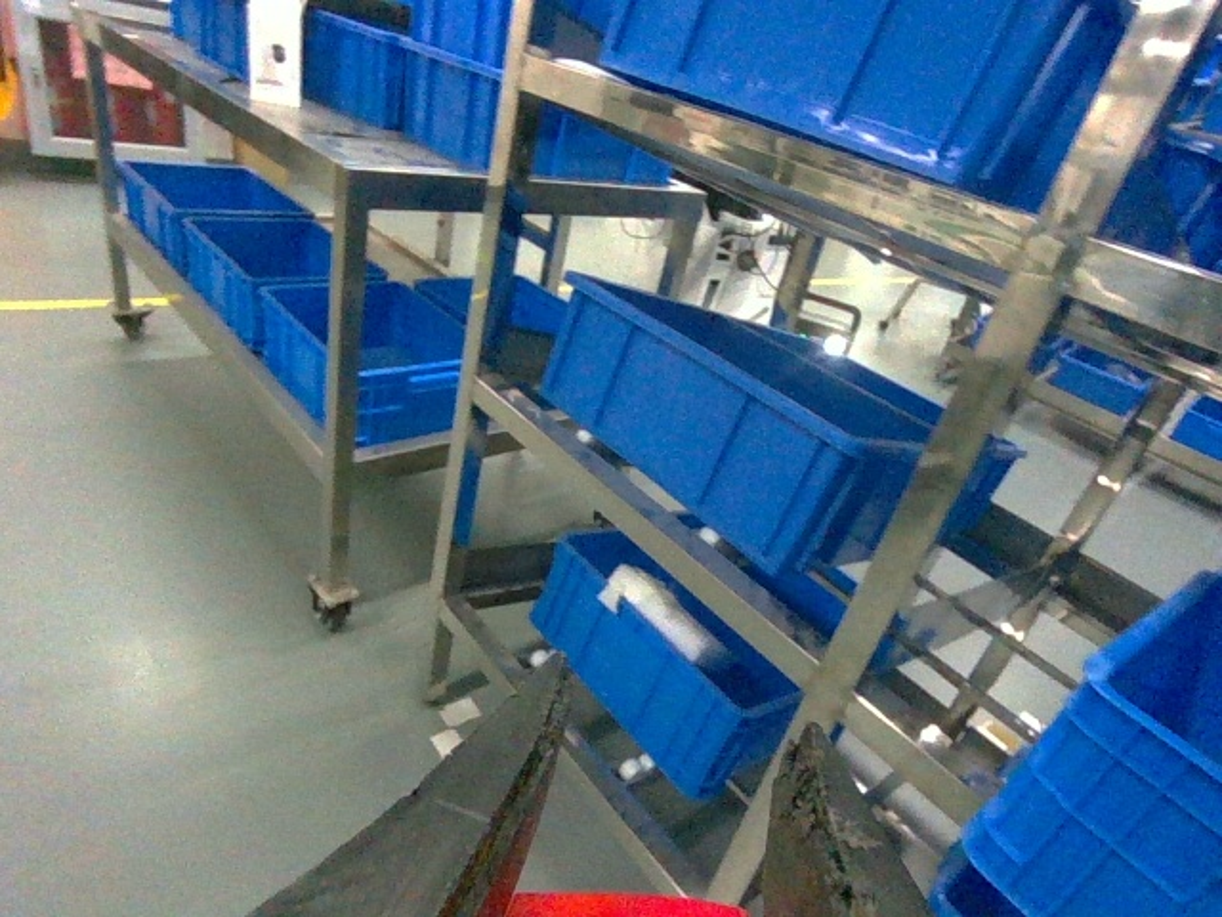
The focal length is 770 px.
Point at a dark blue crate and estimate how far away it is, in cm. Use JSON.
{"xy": [715, 721], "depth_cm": 100.8}
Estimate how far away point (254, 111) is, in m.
1.312
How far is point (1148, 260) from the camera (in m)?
0.487
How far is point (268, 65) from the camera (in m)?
1.473
